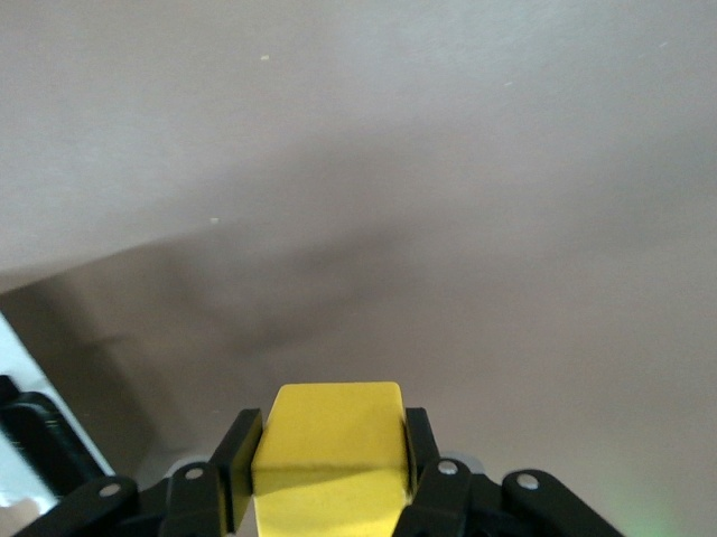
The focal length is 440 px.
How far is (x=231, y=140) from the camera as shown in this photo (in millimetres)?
386

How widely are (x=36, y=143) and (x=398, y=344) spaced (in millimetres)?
400

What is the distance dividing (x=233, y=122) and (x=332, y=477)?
0.334m

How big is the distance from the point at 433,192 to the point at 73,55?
333 mm

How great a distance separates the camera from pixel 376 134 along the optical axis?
37.2cm

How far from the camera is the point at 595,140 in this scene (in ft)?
1.169

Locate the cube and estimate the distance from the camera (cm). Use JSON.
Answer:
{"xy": [328, 448], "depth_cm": 13.1}

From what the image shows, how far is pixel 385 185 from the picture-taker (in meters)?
0.389

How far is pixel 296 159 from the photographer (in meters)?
0.387

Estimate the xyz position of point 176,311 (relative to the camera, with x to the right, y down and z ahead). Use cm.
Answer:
(-19.9, 4.4, 46.4)

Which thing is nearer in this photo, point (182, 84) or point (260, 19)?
point (260, 19)

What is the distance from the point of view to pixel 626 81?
13.25 inches

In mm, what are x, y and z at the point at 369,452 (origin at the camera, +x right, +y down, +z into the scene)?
(2, 54, 128)

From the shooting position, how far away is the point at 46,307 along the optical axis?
1.565ft

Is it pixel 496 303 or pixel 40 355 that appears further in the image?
pixel 40 355

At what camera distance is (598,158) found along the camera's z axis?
0.362 meters

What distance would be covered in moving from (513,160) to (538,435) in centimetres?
31.0

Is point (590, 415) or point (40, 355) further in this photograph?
point (40, 355)
